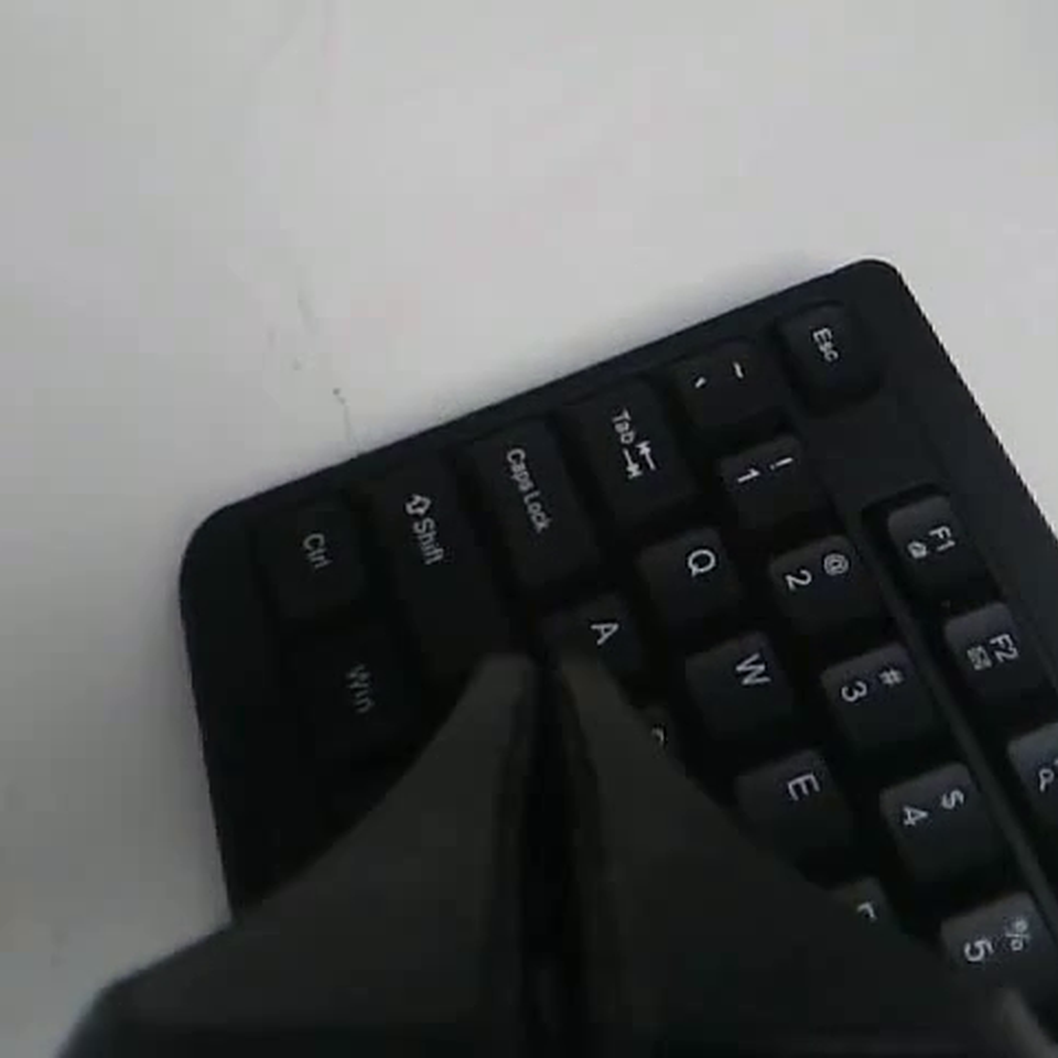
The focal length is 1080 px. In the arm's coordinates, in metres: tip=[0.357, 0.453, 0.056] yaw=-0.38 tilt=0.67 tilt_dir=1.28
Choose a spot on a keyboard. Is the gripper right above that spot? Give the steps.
Keyboard: at (770, 508)
Where the gripper would land: (552, 804)
Error right in the image ≈ 0.036 m
Error up in the image ≈ 0.047 m
Image right, in the arm's axes = (cos(yaw), sin(yaw)) = (cos(-0.38), sin(-0.38)) = (0.929, -0.371)
Image up, in the arm's axes = (-sin(yaw), cos(yaw)) = (0.371, 0.929)
Move = error right · image right + error up · image up = 0.036 · (0.929, -0.371) + 0.047 · (0.371, 0.929) = (0.051, 0.030) m
Target = tip + move = (0.357, 0.453) + (0.051, 0.030) = (0.408, 0.483) m
Length of the move = √(0.051² + 0.030²) = 0.059 m
Lined up (within 0.02 m)? 0.059 ≥ 0.02, so no
